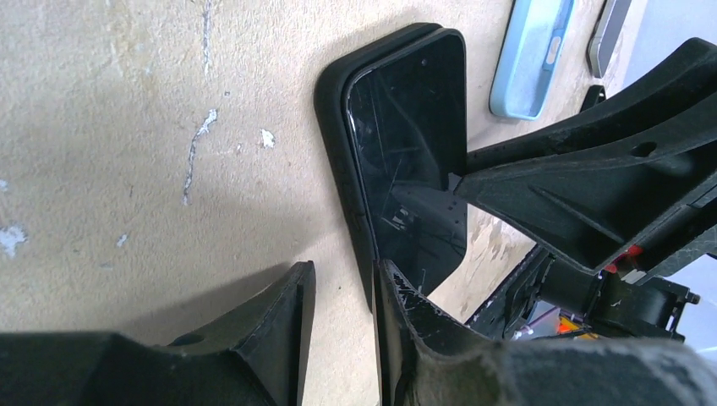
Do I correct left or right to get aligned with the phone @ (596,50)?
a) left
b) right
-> b
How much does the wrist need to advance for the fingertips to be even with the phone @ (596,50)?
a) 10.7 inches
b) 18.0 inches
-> a
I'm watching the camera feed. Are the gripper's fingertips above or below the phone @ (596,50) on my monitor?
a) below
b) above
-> a
